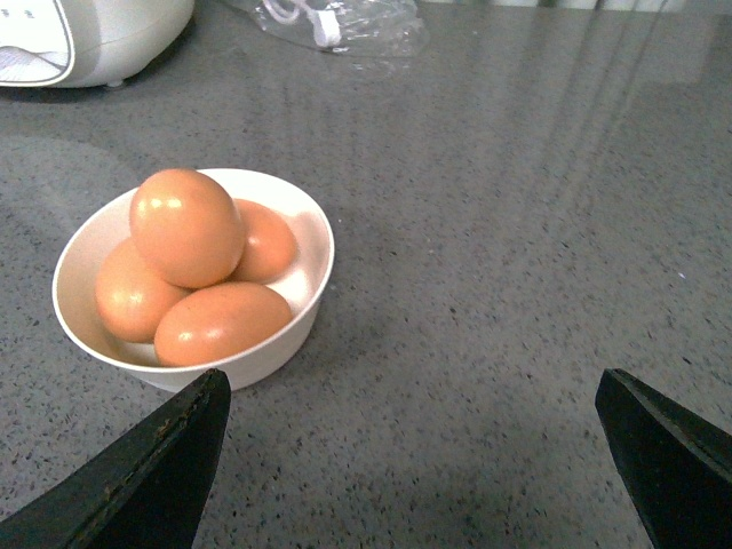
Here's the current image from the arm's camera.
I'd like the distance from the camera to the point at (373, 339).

9.0 inches

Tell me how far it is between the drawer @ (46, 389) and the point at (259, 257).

no drawer in this image

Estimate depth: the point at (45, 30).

12.2 inches

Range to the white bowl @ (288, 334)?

7.1 inches

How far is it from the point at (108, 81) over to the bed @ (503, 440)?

no bed in view

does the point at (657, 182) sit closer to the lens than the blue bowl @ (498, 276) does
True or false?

no blue bowl visible

